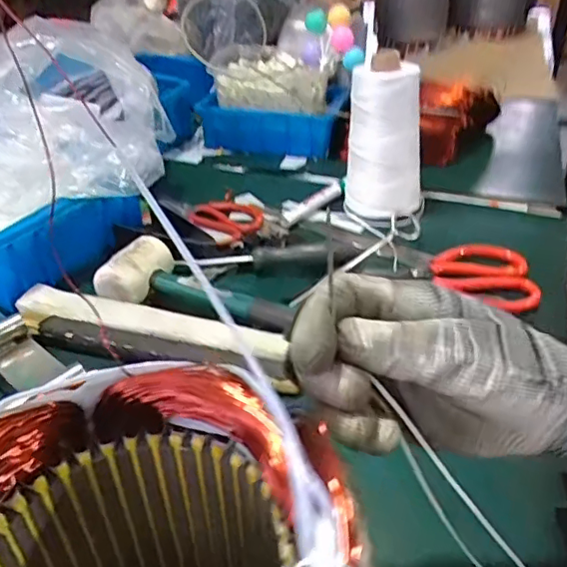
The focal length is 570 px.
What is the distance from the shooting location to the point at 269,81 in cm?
72.4

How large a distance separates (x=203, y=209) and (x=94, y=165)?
0.479 ft

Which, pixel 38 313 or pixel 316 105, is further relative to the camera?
pixel 316 105

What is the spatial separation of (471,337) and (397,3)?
109.2 cm

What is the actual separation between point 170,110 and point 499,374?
665mm

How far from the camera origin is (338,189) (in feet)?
2.185

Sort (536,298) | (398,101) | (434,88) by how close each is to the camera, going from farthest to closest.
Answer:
1. (434,88)
2. (398,101)
3. (536,298)

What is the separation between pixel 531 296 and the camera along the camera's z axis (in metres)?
0.507

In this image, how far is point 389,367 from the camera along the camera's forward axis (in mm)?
221

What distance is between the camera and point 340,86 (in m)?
0.767

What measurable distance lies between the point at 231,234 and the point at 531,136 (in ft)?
1.772

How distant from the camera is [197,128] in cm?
80.4

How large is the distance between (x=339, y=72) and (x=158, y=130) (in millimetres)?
257

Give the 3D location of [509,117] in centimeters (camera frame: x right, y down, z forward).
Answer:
(33.6, -24.7, 84.3)

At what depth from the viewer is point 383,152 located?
0.594 meters

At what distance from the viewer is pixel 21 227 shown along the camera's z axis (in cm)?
50.8

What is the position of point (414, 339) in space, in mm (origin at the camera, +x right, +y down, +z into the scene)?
(50, 22, 218)

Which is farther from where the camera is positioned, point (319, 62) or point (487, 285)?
point (319, 62)

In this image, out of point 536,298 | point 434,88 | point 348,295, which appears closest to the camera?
point 348,295

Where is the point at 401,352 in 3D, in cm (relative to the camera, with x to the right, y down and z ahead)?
(4.5, 2.7, 21.7)

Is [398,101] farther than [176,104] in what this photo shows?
No

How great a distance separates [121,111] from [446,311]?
548 mm

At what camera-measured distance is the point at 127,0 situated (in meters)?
0.946
